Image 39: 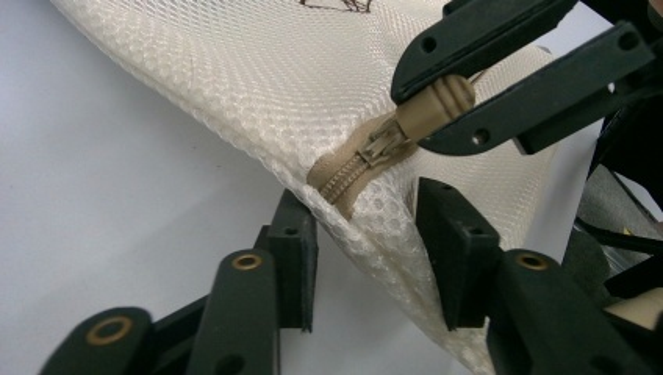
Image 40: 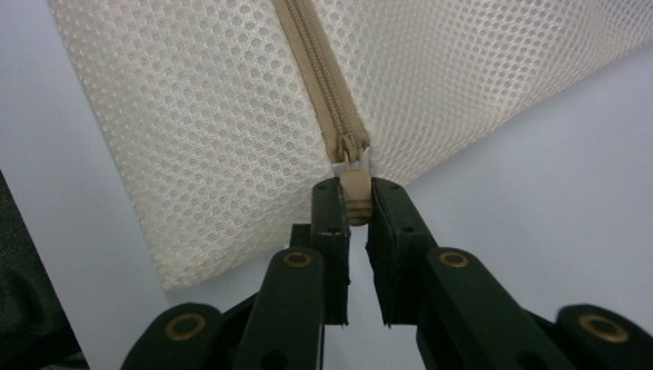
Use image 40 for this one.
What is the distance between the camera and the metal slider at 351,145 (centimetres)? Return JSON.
{"result_cm": 10.3}
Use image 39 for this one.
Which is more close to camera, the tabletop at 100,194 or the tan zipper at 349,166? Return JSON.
{"result": "tan zipper"}
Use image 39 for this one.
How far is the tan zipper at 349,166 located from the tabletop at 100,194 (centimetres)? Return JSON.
{"result_cm": 9.2}
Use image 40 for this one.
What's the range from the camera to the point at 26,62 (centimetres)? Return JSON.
{"result_cm": 13.3}
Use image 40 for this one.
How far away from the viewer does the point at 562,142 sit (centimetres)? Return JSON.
{"result_cm": 17.9}
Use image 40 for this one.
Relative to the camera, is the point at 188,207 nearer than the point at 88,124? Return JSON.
{"result": true}
